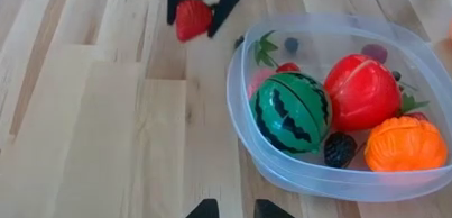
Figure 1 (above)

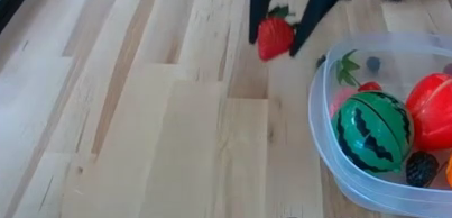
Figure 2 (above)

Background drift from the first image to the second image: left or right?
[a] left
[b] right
b
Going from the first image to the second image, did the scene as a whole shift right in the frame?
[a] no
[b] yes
b
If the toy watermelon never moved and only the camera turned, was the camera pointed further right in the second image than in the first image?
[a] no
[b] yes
a
